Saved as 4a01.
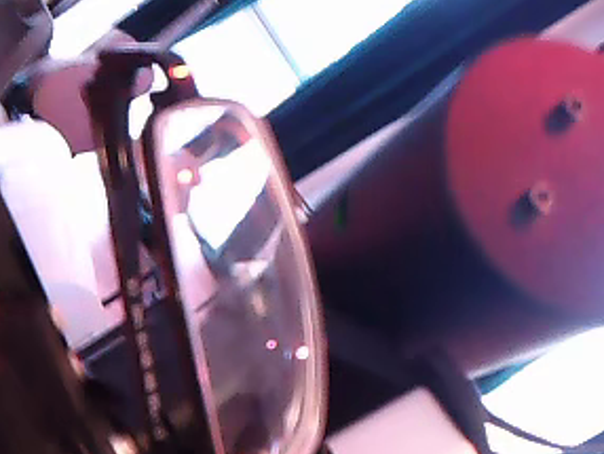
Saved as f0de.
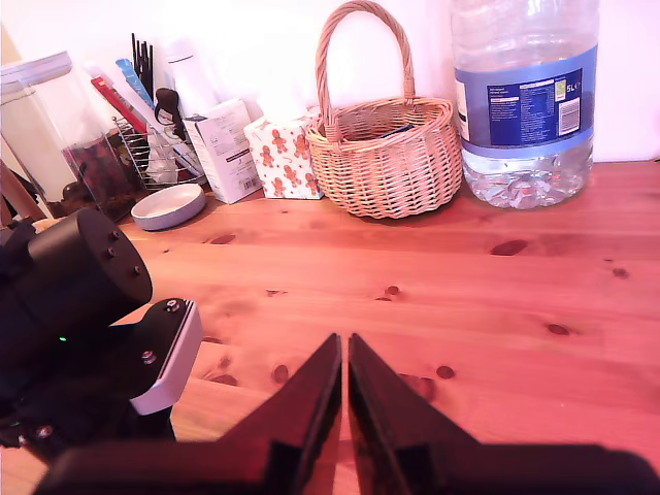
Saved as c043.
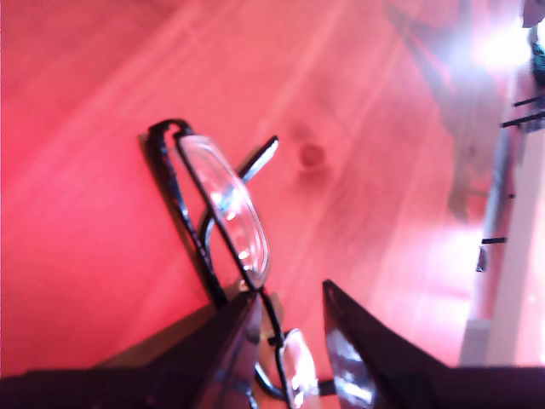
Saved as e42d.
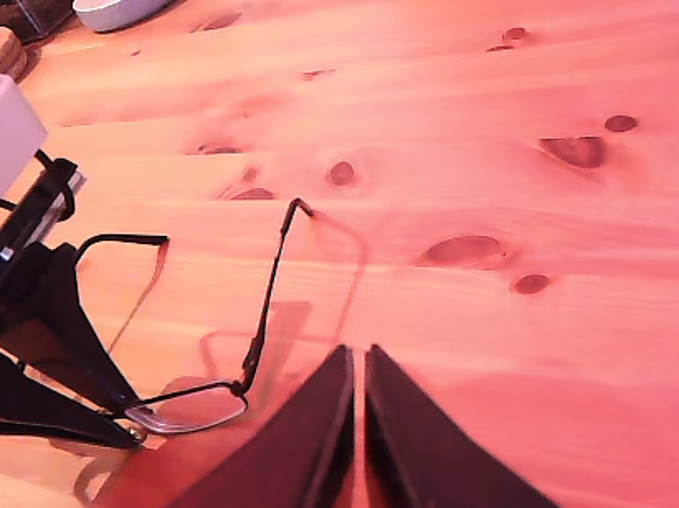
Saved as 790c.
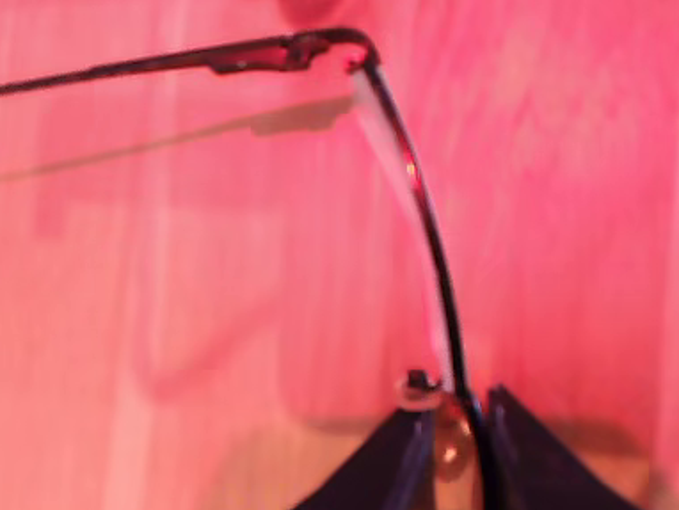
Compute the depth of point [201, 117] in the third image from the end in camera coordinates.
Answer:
The camera is 14 cm from point [201, 117] in the third image from the end.
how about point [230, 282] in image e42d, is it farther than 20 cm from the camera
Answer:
Yes
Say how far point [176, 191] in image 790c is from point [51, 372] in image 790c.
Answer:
Roughly 4 cm in a straight line.
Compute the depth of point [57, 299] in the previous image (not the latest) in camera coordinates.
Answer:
Maybe 30 cm.
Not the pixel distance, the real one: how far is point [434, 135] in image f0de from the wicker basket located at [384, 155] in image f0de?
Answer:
My estimate is 7 cm.
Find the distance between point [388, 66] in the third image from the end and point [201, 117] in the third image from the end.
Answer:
Roughly 13 cm in a straight line.
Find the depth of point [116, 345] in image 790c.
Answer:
Estimated at 15 cm.
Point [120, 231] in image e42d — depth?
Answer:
Its depth is about 47 cm.
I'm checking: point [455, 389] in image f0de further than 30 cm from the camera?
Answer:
Yes
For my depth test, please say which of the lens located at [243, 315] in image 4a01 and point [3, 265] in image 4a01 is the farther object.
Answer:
My answer is point [3, 265] in image 4a01.
